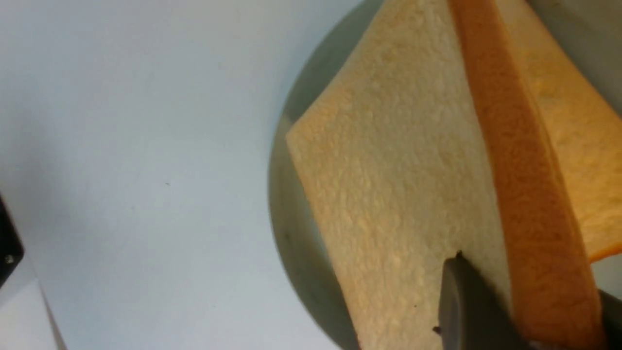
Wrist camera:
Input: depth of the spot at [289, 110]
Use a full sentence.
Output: The camera is separated from the spot at [289, 110] by 9.4 inches.
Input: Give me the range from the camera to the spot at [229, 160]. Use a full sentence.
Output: The spot at [229, 160] sits 10.7 inches from the camera.
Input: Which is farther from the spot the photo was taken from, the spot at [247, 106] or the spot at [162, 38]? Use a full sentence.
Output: In this photo, of the spot at [247, 106] and the spot at [162, 38], the more distant one is the spot at [162, 38].
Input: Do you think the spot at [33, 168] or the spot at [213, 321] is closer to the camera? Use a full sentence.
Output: Between the spot at [33, 168] and the spot at [213, 321], the one more in the foreground is the spot at [213, 321].
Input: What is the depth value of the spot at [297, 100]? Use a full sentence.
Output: Looking through the camera, the spot at [297, 100] is about 9.3 inches away.
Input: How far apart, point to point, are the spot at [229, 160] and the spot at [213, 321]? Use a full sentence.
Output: Measured in 3D, the distance from the spot at [229, 160] to the spot at [213, 321] is 3.8 inches.
